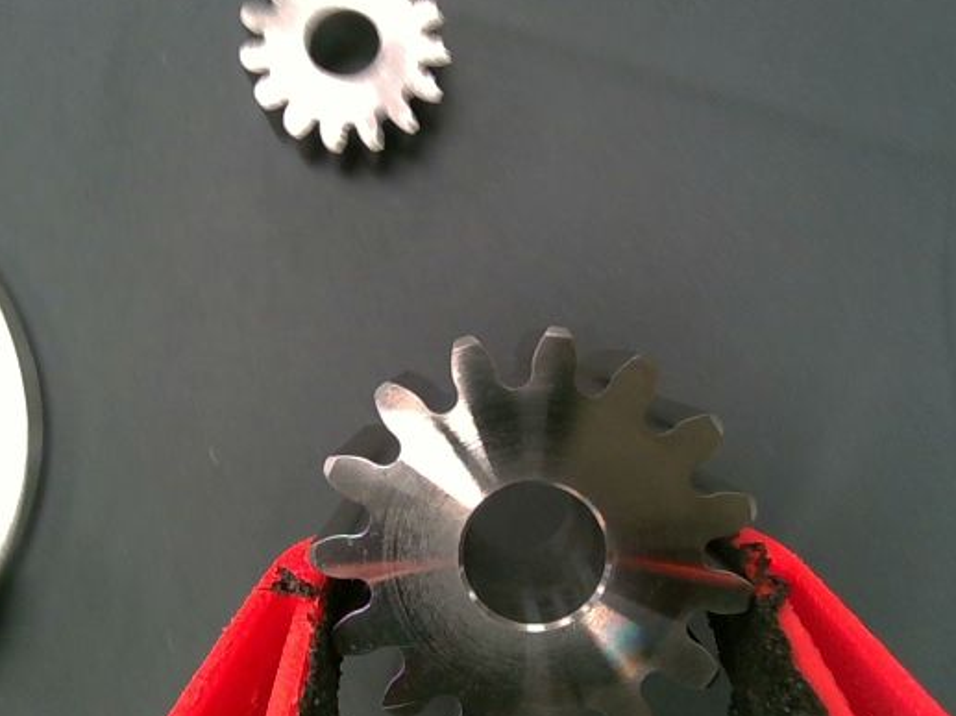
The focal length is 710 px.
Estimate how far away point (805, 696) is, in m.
0.07
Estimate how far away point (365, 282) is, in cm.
16.9
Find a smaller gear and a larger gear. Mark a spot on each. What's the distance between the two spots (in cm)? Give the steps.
Smaller gear: pixel (344, 49), depth ≈ 15.9 cm
Larger gear: pixel (542, 432), depth ≈ 7.7 cm
Difference across the image ≈ 8.6 cm
Depth difference = 15.9 - 7.7 = 8.2 cm
Straight-line distance = √(difference across the image² + depth difference²) = √(8.6² + 8.2²) = 11.9 cm
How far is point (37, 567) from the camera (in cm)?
16.3
